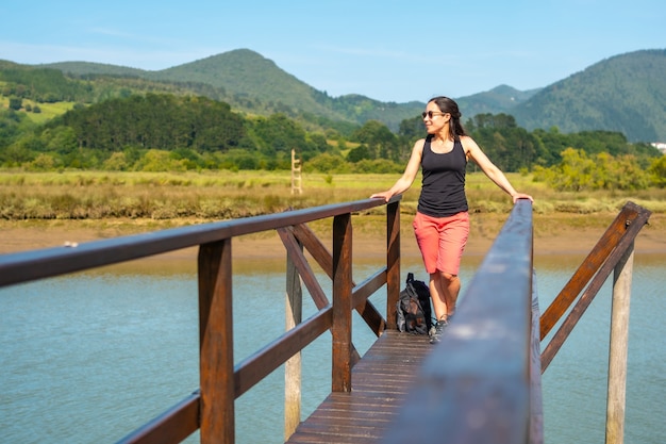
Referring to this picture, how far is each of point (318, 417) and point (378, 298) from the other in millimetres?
10036

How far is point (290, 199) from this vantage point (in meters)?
26.2

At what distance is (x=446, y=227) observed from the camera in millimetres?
5746

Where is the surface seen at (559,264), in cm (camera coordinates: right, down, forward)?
(515, 97, 2011)

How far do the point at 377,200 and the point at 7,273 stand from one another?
4.01 meters

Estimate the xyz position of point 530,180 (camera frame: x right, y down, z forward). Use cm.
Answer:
(1221, -257, 5466)

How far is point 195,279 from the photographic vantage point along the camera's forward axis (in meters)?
18.1

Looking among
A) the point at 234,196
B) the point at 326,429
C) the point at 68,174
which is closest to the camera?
the point at 326,429

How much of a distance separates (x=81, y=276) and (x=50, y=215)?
5.55 metres

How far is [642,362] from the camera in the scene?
1095cm

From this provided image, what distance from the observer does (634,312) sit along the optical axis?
556 inches

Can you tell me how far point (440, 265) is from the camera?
577 centimetres

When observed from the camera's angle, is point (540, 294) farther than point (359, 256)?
No

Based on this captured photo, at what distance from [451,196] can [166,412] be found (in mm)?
3638

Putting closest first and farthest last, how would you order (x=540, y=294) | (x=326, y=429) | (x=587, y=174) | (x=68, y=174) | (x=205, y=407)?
(x=205, y=407), (x=326, y=429), (x=540, y=294), (x=587, y=174), (x=68, y=174)

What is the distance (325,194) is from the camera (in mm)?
29812

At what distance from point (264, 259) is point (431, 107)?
15210 mm

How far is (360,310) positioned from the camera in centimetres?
606

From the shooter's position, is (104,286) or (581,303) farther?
(104,286)

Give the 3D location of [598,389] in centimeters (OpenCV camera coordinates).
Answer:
(300, 188, 997)

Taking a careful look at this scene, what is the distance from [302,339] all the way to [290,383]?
2.71 meters

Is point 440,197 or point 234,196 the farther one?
point 234,196

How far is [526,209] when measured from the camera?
3863mm
